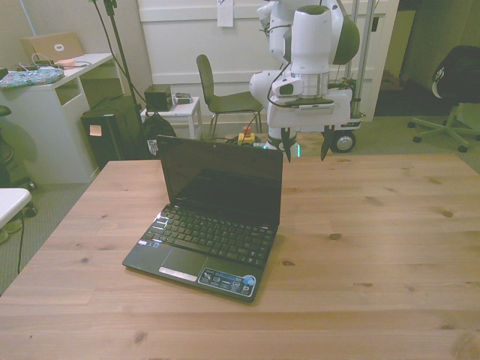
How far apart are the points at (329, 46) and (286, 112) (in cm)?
16.3
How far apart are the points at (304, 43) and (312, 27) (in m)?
0.032
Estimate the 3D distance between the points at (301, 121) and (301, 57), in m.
0.146
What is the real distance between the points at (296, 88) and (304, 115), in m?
0.075
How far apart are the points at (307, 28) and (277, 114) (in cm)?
18.8
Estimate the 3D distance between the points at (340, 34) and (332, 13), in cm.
10.0
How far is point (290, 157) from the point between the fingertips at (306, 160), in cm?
4.7
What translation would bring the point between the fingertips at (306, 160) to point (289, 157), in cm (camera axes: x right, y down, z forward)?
-4.6, -0.5, -1.5
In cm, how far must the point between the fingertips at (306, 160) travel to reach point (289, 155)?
5.2
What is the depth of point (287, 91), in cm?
65.5
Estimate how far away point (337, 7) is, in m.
0.726
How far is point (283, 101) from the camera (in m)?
0.671
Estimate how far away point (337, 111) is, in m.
0.690
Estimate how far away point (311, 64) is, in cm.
62.1
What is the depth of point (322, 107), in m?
0.688
